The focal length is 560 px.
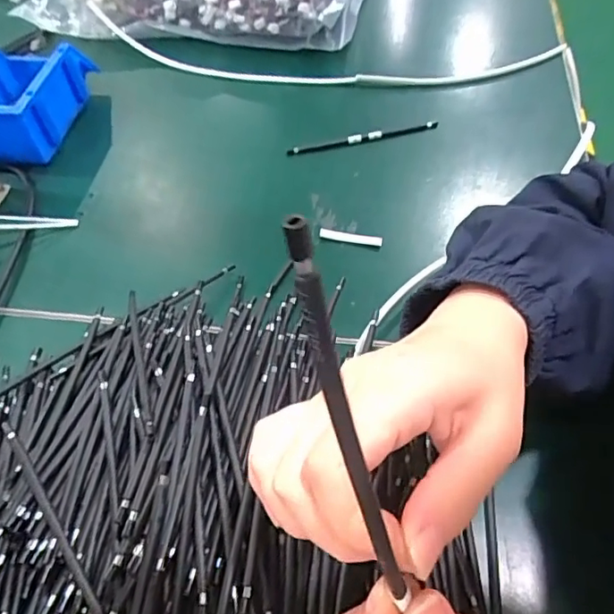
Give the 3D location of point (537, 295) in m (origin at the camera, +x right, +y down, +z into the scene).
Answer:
(0.112, -0.006, 0.266)

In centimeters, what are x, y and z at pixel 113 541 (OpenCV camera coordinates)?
(-10.1, 12.2, 30.2)

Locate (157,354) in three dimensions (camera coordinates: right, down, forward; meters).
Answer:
(-0.098, 0.031, 0.374)

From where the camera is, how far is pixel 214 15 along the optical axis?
66.1 cm

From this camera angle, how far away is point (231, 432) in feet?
1.038

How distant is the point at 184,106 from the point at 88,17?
214 mm

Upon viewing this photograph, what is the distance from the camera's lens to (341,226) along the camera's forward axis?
19.56 inches

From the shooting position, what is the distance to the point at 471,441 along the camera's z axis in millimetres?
198

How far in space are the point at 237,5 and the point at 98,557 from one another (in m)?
0.602

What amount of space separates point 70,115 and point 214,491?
48.2cm

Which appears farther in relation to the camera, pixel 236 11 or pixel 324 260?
pixel 236 11

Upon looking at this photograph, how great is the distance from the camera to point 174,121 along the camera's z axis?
615 mm

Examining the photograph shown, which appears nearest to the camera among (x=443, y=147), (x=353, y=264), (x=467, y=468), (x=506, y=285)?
(x=467, y=468)

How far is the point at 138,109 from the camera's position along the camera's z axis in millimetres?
628

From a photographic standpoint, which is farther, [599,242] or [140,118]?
[140,118]

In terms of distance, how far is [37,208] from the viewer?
0.535 metres

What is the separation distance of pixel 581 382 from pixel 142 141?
0.495 meters

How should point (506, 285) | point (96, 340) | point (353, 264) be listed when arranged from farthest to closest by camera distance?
point (353, 264) > point (96, 340) > point (506, 285)

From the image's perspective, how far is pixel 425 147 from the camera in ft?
1.863

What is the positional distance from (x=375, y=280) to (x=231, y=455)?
22.0 cm

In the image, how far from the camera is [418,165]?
1.845 feet

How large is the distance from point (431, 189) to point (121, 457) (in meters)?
0.393

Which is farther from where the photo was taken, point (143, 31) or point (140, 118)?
point (143, 31)
